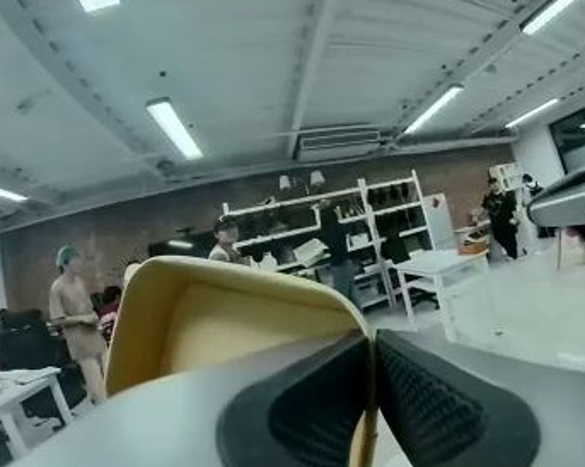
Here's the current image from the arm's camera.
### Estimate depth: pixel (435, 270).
190.3cm

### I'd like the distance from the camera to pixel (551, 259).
273.9cm

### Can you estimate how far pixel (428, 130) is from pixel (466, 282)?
369.5cm

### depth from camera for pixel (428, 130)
434.9cm

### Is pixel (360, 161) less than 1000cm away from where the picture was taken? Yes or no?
yes

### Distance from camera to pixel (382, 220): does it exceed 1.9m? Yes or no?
yes

